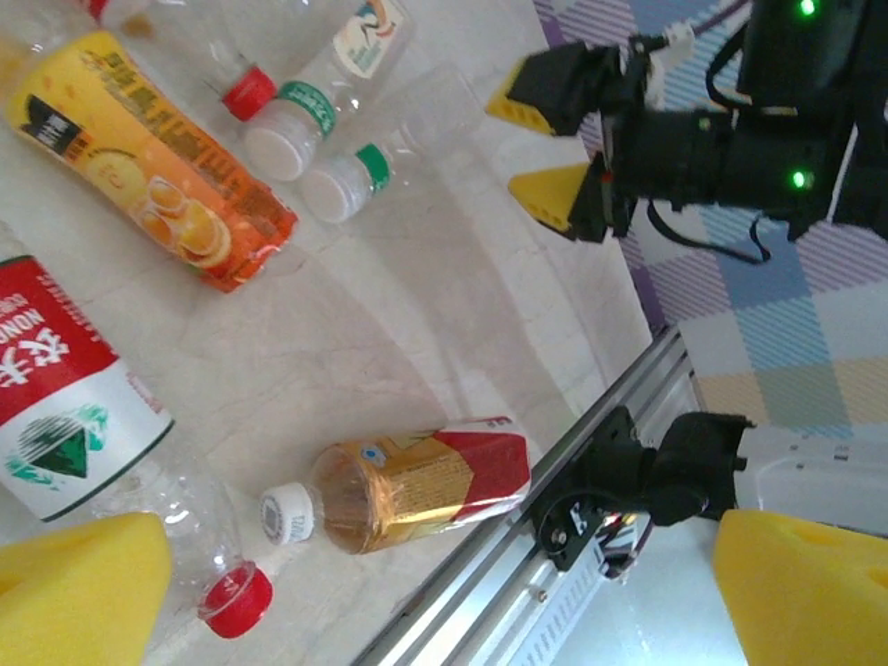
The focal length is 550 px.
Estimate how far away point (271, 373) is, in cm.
33.3
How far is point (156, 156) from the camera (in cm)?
25.0
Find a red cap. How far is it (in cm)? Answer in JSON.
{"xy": [254, 90], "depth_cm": 31.0}
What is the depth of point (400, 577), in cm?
37.2
